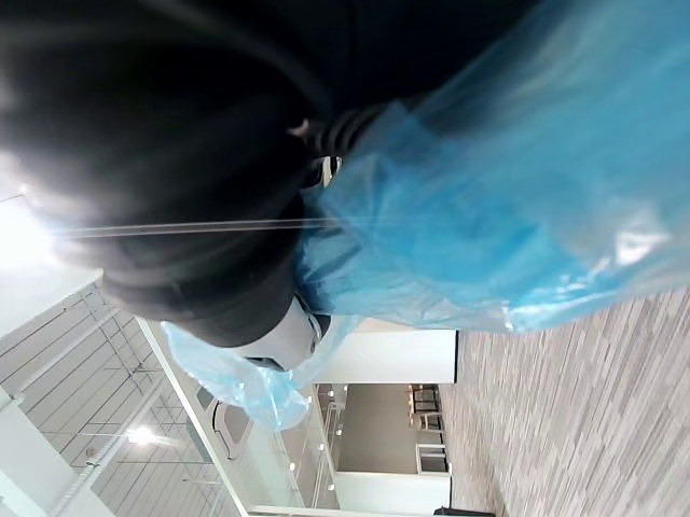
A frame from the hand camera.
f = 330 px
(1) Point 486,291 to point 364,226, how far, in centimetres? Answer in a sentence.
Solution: It comes to 2.6 cm.
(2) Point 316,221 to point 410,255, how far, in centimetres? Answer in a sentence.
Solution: It comes to 1.9 cm.
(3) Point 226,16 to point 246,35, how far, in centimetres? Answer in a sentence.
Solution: It comes to 0.2 cm.
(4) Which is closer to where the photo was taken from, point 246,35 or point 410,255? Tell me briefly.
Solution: Point 246,35, I think.
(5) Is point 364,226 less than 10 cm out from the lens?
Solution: Yes.
